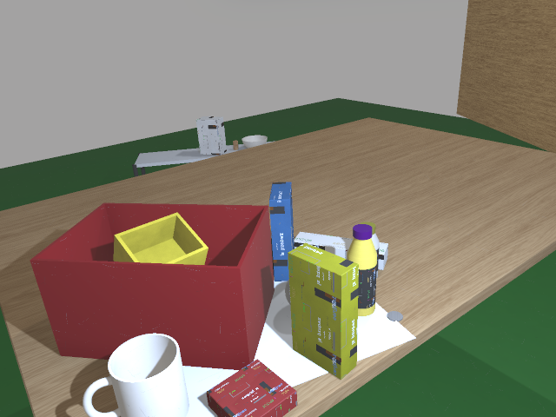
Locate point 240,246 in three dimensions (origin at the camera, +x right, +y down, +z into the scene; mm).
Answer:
(-66, 66, 787)

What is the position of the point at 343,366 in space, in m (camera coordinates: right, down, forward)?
(0.089, 0.214, 0.611)

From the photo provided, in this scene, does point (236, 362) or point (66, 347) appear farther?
point (66, 347)

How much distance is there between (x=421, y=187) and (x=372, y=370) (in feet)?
2.333

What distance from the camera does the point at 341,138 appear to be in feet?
5.698

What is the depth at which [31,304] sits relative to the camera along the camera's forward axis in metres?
0.824

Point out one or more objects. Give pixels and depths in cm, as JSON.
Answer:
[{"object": "bin", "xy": [161, 243], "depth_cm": 75.1}, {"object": "box", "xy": [252, 393], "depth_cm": 56.9}]

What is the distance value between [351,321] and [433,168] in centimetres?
90.8

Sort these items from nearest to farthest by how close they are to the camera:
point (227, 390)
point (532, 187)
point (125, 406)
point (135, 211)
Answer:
point (125, 406)
point (227, 390)
point (135, 211)
point (532, 187)

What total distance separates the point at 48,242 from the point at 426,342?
4.809 ft

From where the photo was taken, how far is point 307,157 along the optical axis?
5.050 feet

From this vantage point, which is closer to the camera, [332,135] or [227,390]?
[227,390]

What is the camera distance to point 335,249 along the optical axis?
2.904 feet

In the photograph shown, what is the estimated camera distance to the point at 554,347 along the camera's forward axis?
5.810 ft

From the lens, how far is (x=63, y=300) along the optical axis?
64.3 cm

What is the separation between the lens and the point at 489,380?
163.7 centimetres

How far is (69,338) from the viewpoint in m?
0.673

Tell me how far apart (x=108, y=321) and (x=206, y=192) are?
68.0 cm
